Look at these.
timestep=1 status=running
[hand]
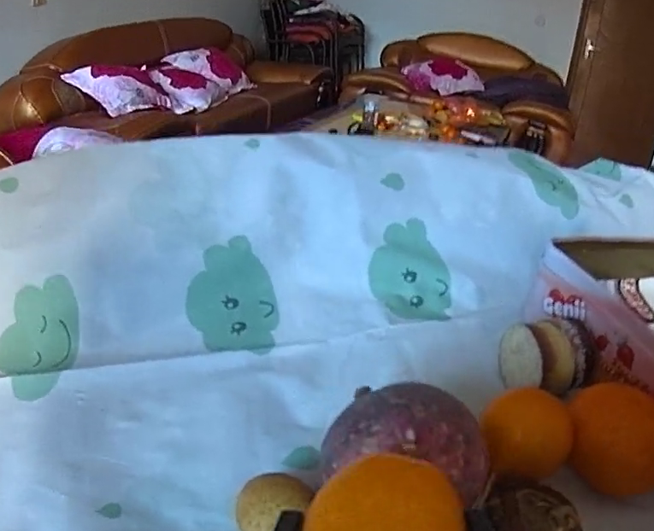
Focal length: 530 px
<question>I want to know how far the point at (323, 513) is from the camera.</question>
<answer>0.095 meters.</answer>
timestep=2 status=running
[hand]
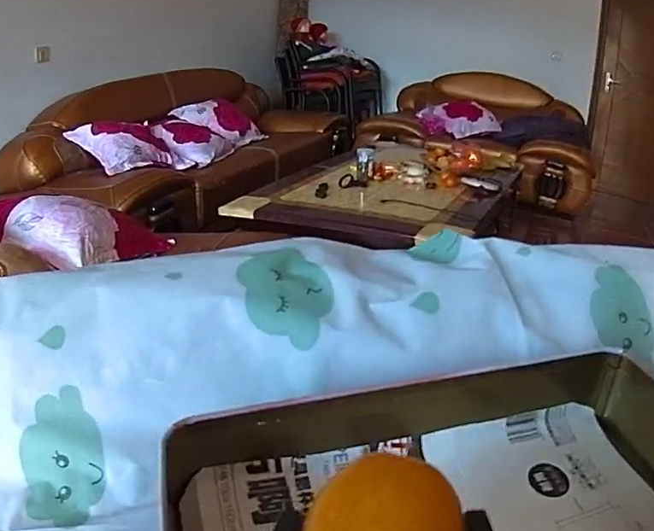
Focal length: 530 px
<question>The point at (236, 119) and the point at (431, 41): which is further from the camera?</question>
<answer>The point at (431, 41).</answer>
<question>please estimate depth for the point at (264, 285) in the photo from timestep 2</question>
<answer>0.237 meters.</answer>
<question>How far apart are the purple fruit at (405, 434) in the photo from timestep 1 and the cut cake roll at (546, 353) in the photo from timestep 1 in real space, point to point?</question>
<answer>0.097 meters.</answer>
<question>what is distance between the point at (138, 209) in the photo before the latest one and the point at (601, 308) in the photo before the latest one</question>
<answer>0.226 meters.</answer>
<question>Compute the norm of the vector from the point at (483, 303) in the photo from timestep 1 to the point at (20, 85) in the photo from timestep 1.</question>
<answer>2.480 meters.</answer>
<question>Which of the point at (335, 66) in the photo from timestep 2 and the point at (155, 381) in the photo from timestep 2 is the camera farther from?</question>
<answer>The point at (335, 66) in the photo from timestep 2.</answer>
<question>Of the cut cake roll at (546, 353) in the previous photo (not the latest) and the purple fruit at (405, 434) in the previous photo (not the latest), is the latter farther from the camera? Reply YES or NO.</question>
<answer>NO.</answer>
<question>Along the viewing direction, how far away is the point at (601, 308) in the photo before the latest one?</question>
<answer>0.208 meters.</answer>
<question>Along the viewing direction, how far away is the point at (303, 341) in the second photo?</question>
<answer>0.221 meters.</answer>
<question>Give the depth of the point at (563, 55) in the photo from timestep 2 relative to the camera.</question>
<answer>3.638 meters.</answer>
